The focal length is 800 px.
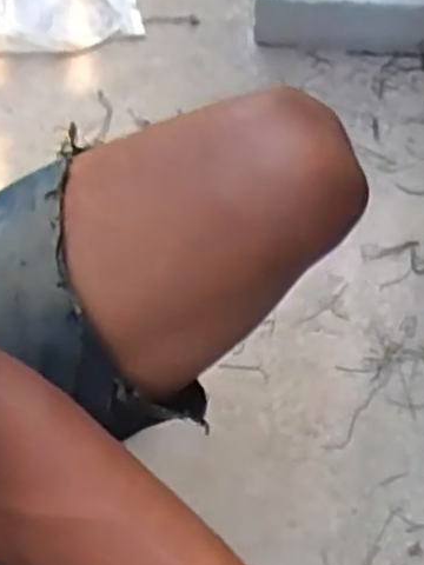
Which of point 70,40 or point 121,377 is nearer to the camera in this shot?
point 121,377

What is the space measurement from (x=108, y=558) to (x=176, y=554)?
0.090ft

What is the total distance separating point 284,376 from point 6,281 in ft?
1.117

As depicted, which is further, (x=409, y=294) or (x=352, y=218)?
(x=409, y=294)

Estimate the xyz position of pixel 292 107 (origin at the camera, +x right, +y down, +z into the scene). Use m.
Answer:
(0.040, -0.086, 0.385)

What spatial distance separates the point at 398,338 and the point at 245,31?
0.350 metres

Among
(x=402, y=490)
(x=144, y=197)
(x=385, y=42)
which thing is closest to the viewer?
(x=144, y=197)

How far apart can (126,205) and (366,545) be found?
391mm

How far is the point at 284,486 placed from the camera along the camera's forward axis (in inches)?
25.90

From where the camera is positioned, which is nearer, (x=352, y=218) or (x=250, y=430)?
(x=352, y=218)

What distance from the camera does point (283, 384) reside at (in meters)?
0.683

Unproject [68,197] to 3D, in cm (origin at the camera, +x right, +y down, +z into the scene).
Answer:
(-7.0, -4.2, 39.9)

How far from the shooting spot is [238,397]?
681 mm

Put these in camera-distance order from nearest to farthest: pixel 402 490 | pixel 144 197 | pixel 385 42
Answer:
pixel 144 197 → pixel 402 490 → pixel 385 42

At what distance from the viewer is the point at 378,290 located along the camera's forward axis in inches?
27.83

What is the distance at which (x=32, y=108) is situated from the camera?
78.5 centimetres

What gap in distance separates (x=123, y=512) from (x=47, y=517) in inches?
1.20

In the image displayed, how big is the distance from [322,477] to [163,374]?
0.288 metres

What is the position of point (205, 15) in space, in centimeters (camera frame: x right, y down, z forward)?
(-0.7, -27.8, 82.3)

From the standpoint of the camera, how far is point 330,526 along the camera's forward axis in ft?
2.114

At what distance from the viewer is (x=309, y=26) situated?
30.66 inches

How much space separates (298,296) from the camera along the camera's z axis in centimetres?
71.5

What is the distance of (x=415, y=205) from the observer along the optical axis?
29.12 inches
